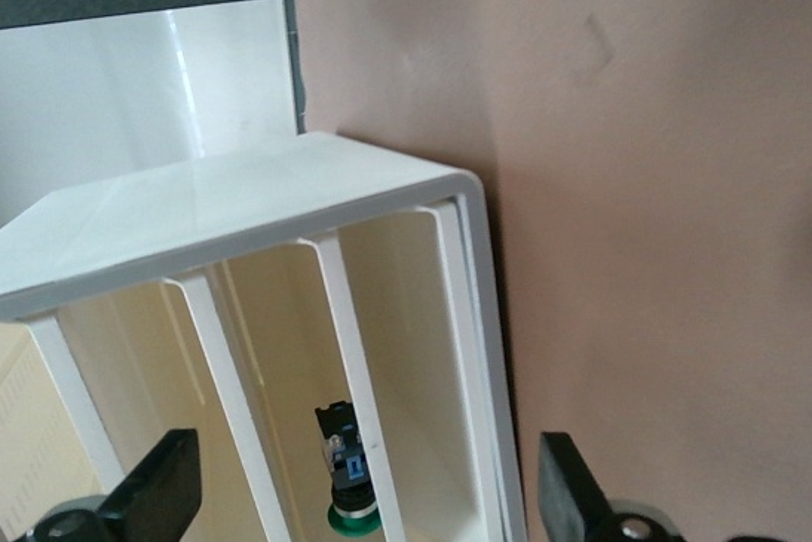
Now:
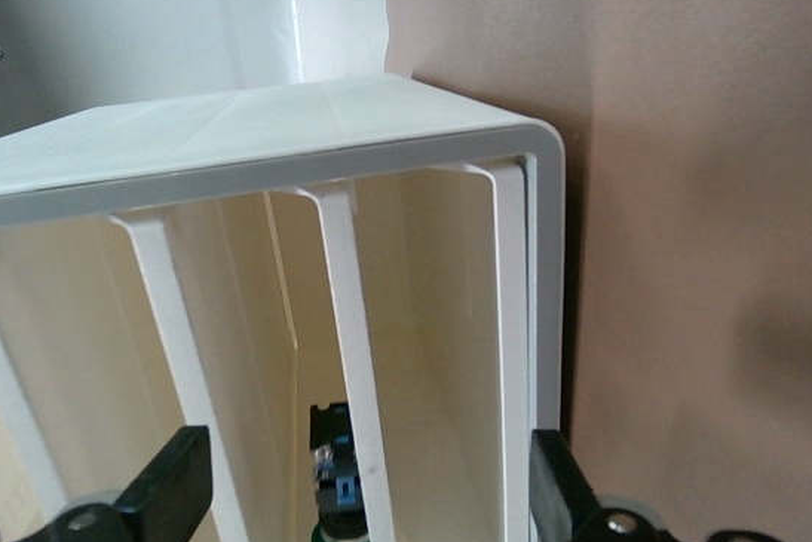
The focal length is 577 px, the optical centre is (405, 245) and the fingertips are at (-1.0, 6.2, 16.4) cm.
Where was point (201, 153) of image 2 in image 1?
[223, 221]
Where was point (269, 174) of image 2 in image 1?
[285, 231]
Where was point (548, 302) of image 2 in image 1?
[486, 297]
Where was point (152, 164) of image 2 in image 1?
[194, 234]
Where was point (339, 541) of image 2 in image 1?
[351, 512]
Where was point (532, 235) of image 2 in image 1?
[468, 251]
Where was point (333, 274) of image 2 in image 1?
[332, 298]
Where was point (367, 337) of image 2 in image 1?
[361, 342]
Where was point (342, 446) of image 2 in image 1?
[348, 432]
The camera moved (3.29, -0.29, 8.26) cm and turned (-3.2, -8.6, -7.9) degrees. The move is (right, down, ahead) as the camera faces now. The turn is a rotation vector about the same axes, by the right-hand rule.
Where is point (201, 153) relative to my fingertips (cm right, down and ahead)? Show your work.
Same point in image 1: (223, 221)
Lens distortion: small
Without the rotation = (223, 221) rotated by (3.2, 8.6, 7.9) degrees = (321, 172)
Disparity in x = 321 − 201 = 120 px
Pixels from centre = 321 − 405 = -84 px
Depth = (focal length × move right − pixels from centre × move ahead) / disparity = (577 × 3.29 − (-84) × 8.26) / 120 = (1898.33 − (-693.84)) / 120 = 2592.17 / 120 = 21.6 cm
Right of the camera = (x − centre x) × depth / focal length = (201 − 405) × 21.6 / 577 = -7.6 cm
Down from the camera = (y − centre y) × depth / focal length = (153 − 245) × 21.6 / 577 = -3.4 cm
Offset = (right, down, depth) − fingertips = (-7.6, -3.4, 21.6) − (-1.0, 6.2, 16.4) = (-6.6, -9.6, 5.2) cm
Between the fingers? no
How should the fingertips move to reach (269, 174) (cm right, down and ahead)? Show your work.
Same point in image 1: (285, 231)
Lens distortion: small
Without the rotation = (285, 231) rotated by (3.2, 8.6, 7.9) degrees = (378, 189)
Disparity in x = 378 − 269 = 109 px
Pixels from centre = 378 − 405 = -27 px
Depth = (focal length × move right − pixels from centre × move ahead) / disparity = (577 × 3.29 − (-27) × 8.26) / 109 = (1898.33 − (-223.02)) / 109 = 2121.35 / 109 = 19.5 cm
Right of the camera = (x − centre x) × depth / focal length = (269 − 405) × 19.5 / 577 = -4.6 cm
Down from the camera = (y − centre y) × depth / focal length = (174 − 245) × 19.5 / 577 = -2.4 cm
Offset = (right, down, depth) − fingertips = (-4.6, -2.4, 19.5) − (-1.0, 6.2, 16.4) = (-3.6, -8.6, 3.1) cm
Between the fingers? no
